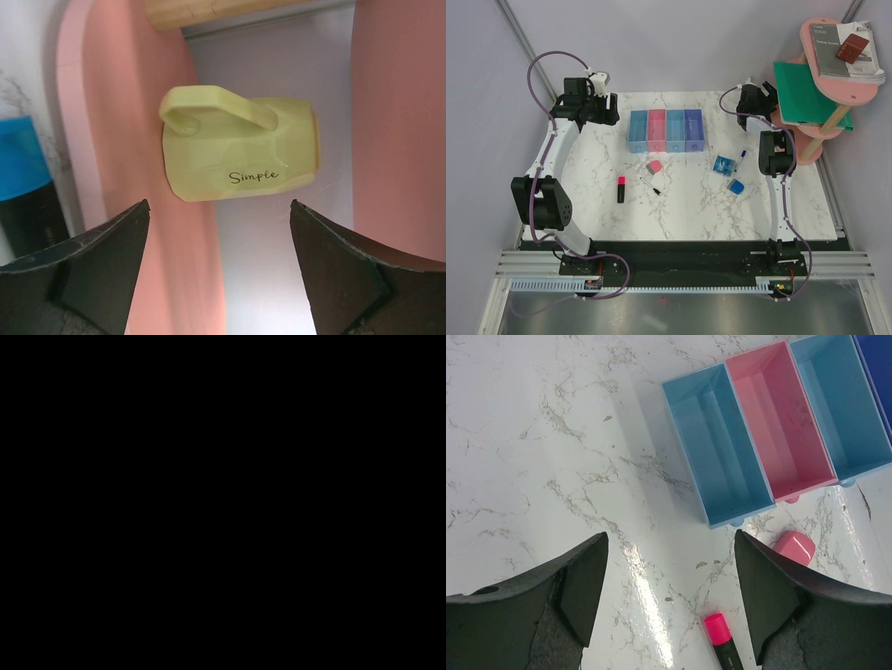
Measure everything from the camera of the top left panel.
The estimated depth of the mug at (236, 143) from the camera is nineteen centimetres.
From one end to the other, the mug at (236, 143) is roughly eleven centimetres.
